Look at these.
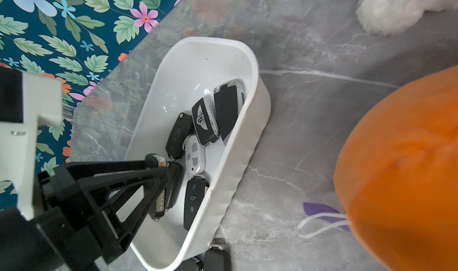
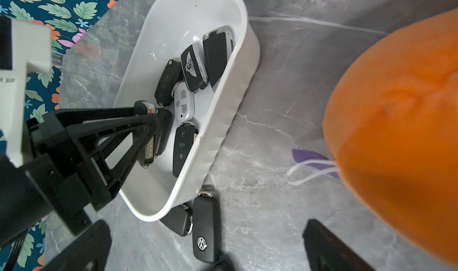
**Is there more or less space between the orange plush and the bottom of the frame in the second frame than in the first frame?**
more

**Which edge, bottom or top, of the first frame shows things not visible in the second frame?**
top

